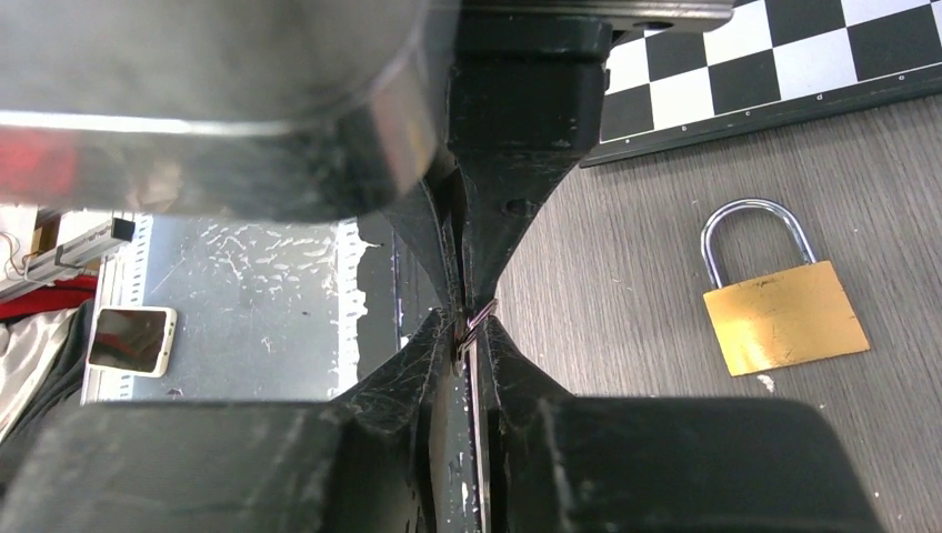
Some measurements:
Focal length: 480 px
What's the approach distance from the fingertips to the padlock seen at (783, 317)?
6.2 cm.
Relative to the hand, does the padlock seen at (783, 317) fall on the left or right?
Right.
